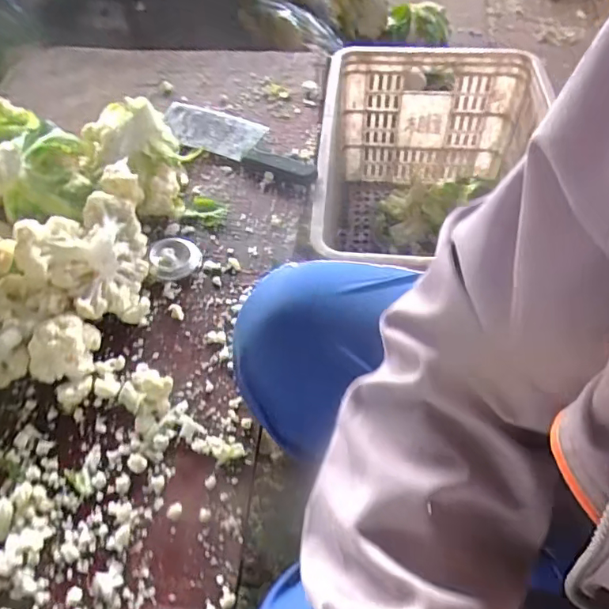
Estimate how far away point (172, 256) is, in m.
0.613
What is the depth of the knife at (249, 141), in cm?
75.4
